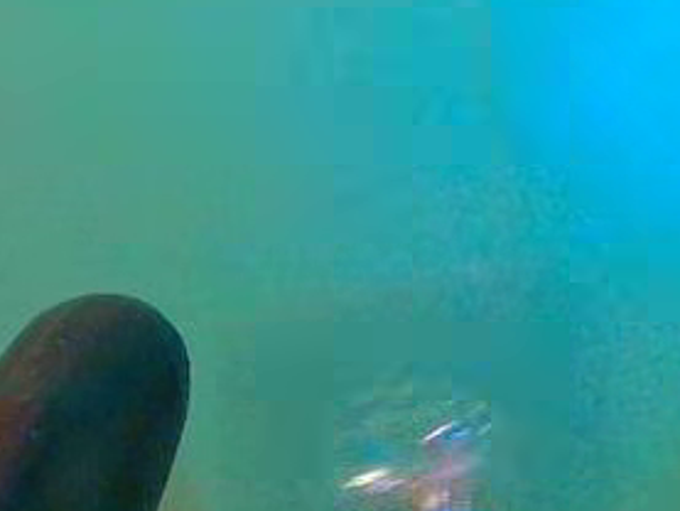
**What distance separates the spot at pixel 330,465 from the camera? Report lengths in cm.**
14cm or so.

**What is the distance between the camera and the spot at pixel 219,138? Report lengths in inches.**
6in.

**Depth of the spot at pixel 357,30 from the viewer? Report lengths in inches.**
Around 6in.

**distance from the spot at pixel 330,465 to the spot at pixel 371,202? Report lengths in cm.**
Just about 4cm.

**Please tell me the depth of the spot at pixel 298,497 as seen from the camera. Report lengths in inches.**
I'd estimate 5in.

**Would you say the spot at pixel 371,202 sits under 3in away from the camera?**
no

